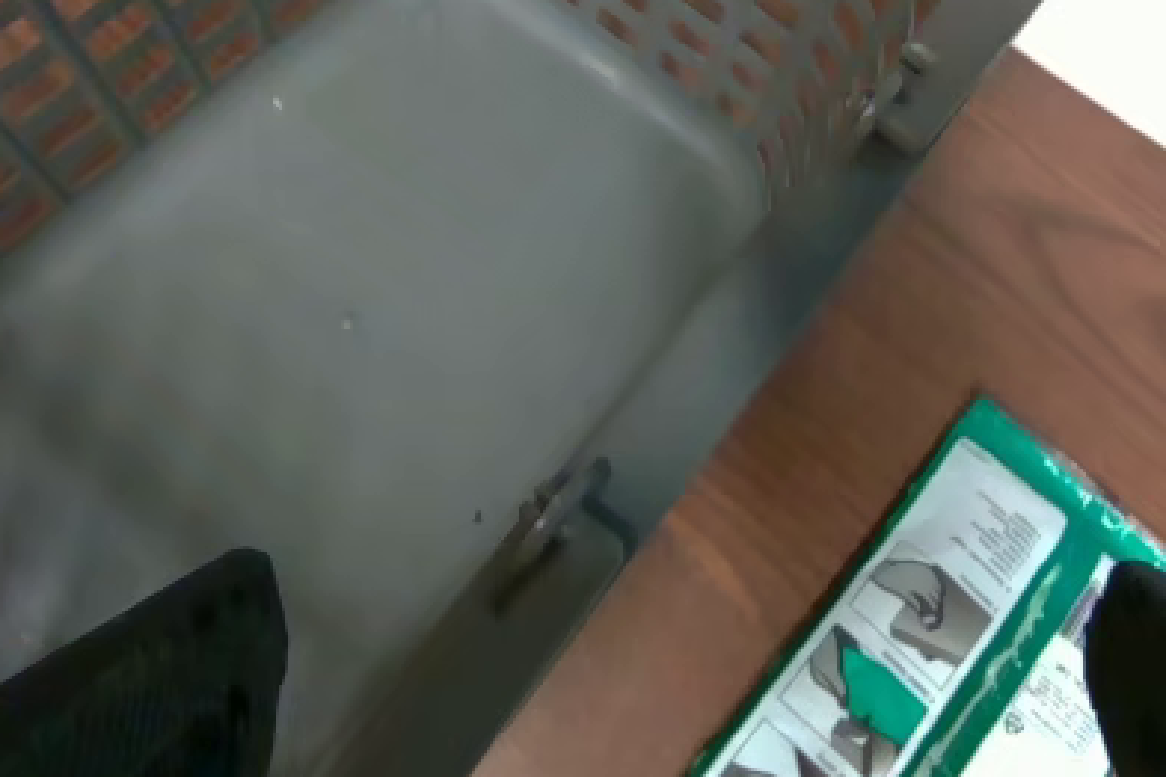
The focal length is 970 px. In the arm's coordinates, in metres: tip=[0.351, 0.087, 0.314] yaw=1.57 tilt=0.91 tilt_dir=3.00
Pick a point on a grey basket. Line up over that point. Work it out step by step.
Grey basket: at (550, 7)
Where the gripper would land: (539, 698)
Offset right in the picture: about -0.021 m
Offset up in the picture: about 0.324 m
Picture right, in the arm's axes = (cos(yaw), sin(yaw)) = (cos(1.57), sin(1.57)) = (0.001, 1.000)
Picture up, in the arm's axes = (-sin(yaw), cos(yaw)) = (-1.000, 0.001)
Move = offset right * picture right + offset up * picture up = -0.021 * (0.001, 1.000) + 0.324 * (-1.000, 0.001) = (-0.324, -0.021) m
Goal = tip + move = (0.351, 0.087) + (-0.324, -0.021) = (0.027, 0.066) m
Length of the move = sqrt((-0.324)^2 + (-0.021)^2) = 0.325 m
Lined up already (within 0.02 m)? 0.325 >= 0.02, so no
